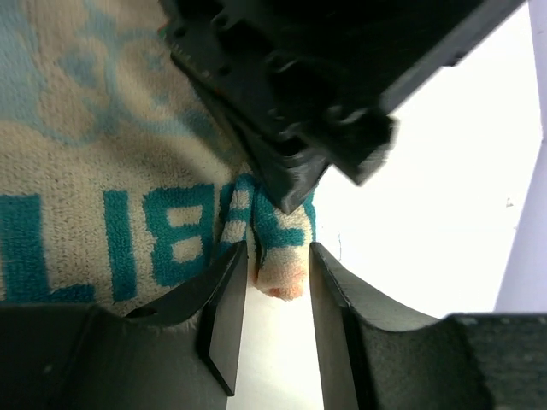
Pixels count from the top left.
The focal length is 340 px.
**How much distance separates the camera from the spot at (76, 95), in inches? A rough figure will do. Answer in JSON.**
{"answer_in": 5}

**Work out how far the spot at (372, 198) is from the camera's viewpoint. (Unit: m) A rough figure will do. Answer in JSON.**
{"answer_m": 0.27}

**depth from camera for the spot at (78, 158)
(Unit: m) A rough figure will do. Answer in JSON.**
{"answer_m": 0.13}

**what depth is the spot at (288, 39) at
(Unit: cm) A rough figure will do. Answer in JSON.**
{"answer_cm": 7}

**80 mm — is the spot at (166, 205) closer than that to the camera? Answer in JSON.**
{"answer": false}

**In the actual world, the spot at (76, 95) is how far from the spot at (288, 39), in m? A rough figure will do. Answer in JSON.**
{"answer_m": 0.09}

